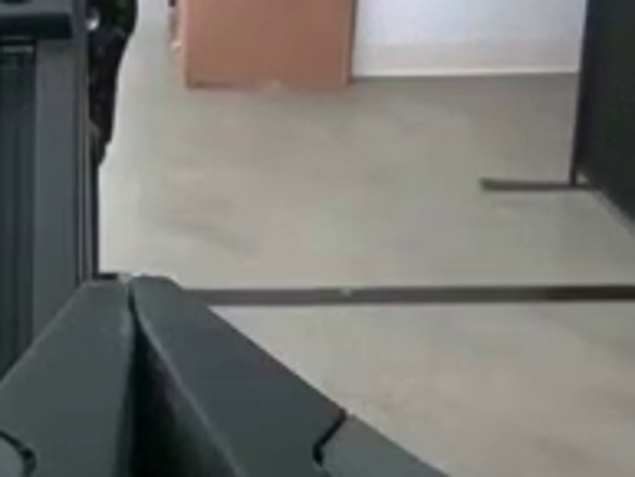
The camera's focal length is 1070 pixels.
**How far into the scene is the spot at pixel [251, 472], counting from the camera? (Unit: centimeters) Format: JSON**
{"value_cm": 6.9}

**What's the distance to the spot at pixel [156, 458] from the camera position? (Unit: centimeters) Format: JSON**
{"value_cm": 8.9}

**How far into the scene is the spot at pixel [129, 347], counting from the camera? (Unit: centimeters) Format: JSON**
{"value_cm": 8.7}

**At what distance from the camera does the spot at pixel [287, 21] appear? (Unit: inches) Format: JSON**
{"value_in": 128.4}

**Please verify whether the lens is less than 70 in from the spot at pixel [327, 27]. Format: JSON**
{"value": false}

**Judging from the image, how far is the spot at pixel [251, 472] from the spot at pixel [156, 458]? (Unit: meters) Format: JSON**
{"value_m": 0.022}

